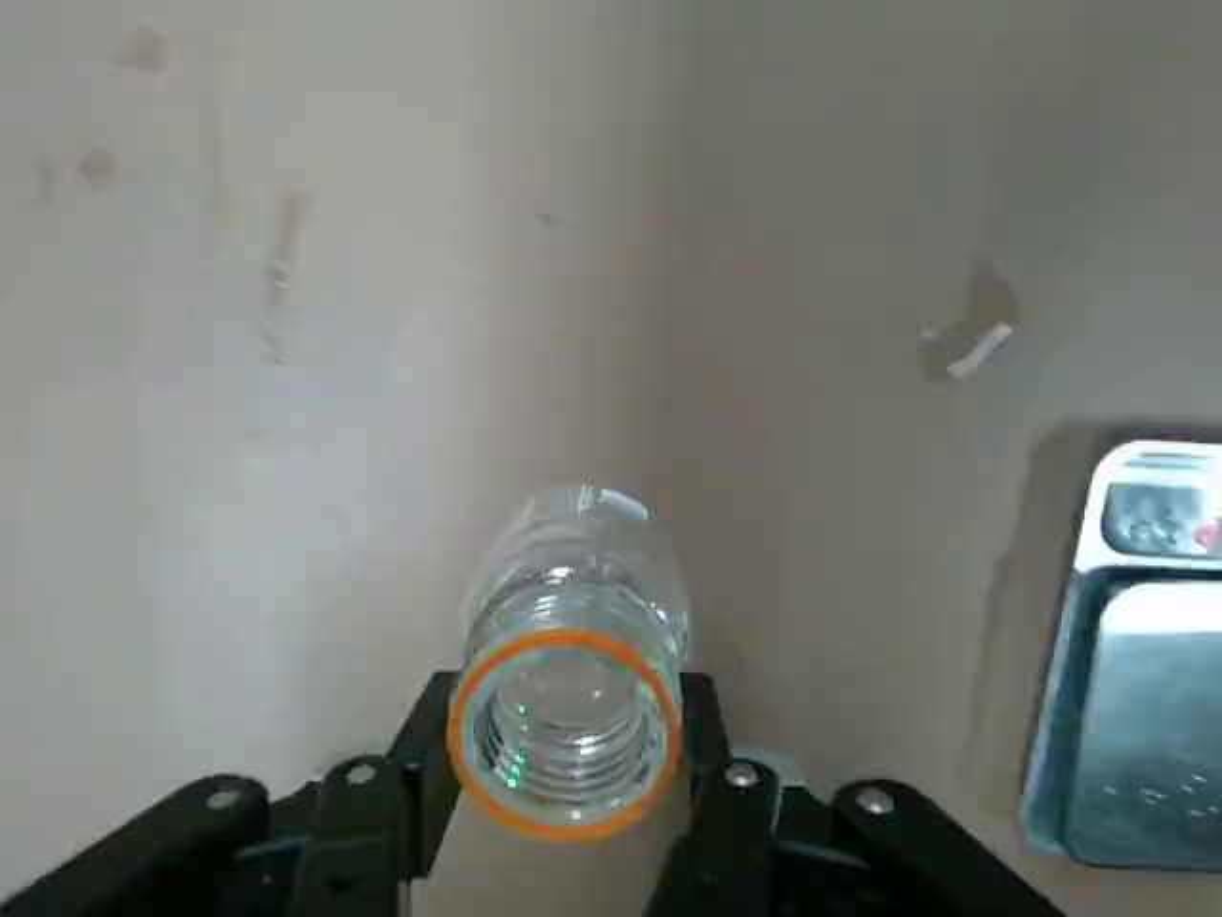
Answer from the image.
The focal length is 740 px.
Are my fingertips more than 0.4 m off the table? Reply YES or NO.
NO
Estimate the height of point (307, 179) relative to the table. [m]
0.000 m
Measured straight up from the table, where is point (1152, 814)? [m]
0.017 m
